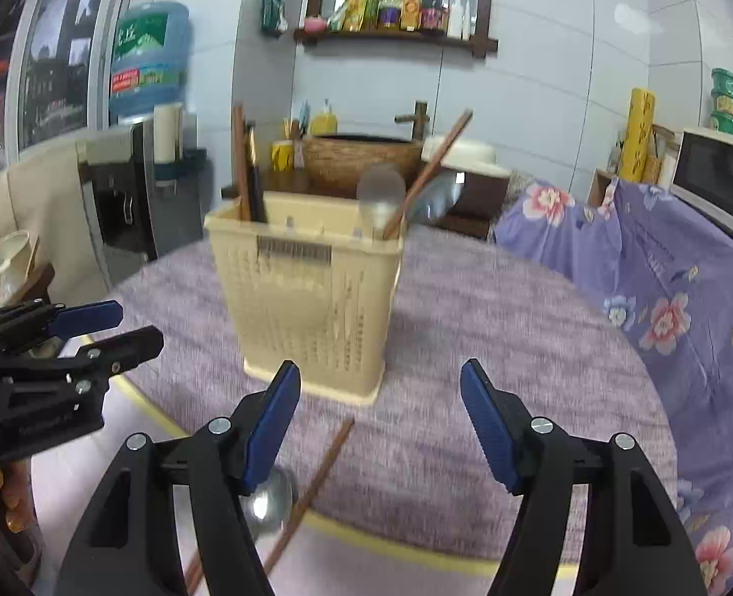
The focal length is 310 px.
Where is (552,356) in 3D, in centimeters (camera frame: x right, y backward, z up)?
(22.1, -31.5, -7.2)

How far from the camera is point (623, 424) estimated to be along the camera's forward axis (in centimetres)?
21.9

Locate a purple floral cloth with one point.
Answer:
[680, 283]

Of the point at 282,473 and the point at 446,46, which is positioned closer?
the point at 282,473

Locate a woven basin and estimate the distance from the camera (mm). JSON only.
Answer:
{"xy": [359, 163], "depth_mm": 750}

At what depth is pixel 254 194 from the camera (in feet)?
0.771

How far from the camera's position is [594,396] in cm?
25.7

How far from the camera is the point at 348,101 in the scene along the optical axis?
3.368 feet

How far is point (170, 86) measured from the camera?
2.110ft

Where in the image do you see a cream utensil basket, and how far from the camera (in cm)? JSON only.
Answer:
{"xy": [309, 293], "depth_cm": 20.3}

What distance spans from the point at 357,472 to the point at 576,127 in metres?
1.296

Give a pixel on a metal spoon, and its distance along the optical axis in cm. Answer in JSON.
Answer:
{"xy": [269, 504], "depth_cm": 16.4}

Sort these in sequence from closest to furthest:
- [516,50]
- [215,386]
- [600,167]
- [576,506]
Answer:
1. [576,506]
2. [215,386]
3. [516,50]
4. [600,167]

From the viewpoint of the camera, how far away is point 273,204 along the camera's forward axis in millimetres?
247

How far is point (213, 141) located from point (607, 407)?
3.779ft

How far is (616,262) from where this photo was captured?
0.665 meters

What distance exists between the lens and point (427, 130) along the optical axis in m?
1.025

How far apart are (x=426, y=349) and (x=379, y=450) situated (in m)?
0.133

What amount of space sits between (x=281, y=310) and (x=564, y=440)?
19.6 cm

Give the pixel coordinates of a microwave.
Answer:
(725, 178)

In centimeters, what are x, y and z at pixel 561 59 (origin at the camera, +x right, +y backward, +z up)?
(72.4, -70.9, 89.1)

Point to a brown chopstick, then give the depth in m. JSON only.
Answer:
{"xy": [430, 168], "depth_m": 0.211}

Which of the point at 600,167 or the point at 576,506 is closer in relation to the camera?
the point at 576,506
